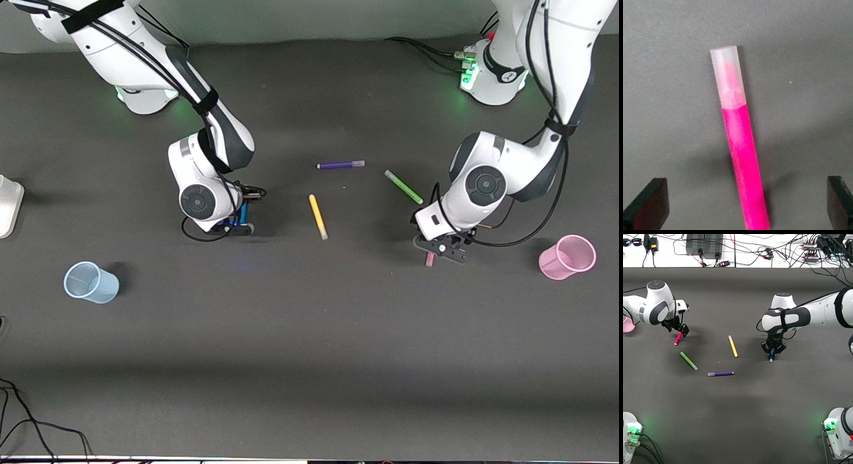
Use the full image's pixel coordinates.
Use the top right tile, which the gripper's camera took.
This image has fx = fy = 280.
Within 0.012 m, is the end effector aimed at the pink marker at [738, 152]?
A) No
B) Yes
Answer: A)
